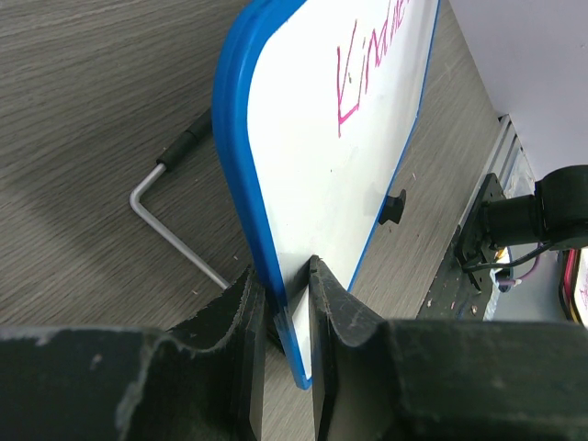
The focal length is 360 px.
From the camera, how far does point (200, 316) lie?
88 millimetres

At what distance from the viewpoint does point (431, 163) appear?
437 mm

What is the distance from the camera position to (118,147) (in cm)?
19.4

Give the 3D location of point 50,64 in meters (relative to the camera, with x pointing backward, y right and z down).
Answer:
(-0.179, -0.123, -0.079)

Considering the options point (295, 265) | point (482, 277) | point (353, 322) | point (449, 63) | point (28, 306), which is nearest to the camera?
point (353, 322)

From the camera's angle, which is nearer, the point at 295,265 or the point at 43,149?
the point at 295,265

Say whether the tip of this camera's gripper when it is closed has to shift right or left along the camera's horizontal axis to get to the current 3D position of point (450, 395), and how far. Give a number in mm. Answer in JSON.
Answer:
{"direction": "right", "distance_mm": 17}

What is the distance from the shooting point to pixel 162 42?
22.3 cm

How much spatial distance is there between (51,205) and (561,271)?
841 millimetres

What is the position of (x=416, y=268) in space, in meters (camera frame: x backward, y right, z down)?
(-0.370, 0.125, 0.048)

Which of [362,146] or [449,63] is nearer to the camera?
[362,146]

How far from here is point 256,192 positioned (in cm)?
9.2

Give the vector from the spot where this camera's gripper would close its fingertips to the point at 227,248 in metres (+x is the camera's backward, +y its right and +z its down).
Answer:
(-0.078, -0.039, -0.002)

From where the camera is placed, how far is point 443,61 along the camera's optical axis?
0.524 meters

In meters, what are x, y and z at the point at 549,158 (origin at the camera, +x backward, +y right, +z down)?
(-0.677, 0.484, -0.122)

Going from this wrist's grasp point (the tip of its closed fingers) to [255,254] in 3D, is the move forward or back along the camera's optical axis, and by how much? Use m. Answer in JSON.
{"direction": "back", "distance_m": 0.041}

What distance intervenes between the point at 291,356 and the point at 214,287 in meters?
0.069

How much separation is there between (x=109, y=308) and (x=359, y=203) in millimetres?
147

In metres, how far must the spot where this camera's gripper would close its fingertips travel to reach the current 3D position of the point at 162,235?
0.088

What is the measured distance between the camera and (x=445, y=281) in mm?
404

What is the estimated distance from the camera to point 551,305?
0.639m

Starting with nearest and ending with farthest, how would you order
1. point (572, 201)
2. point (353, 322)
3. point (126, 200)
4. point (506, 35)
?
point (353, 322) < point (126, 200) < point (572, 201) < point (506, 35)

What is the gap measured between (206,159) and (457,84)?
468mm

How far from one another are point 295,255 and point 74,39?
0.556ft

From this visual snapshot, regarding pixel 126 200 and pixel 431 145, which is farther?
pixel 431 145

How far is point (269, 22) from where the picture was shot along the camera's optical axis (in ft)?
0.252

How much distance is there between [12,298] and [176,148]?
109 mm
